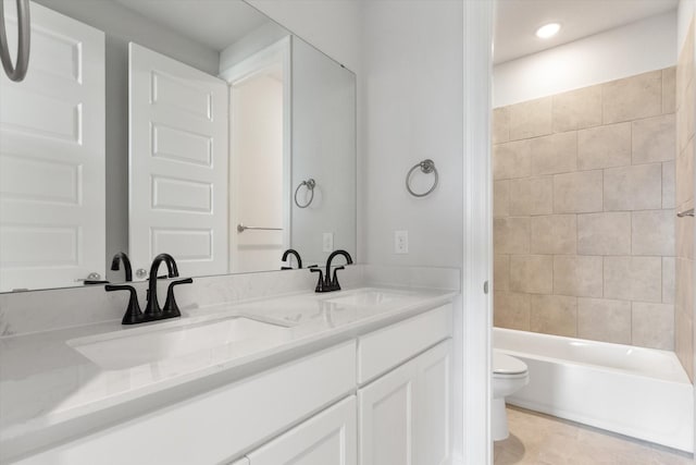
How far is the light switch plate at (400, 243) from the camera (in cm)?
171.5
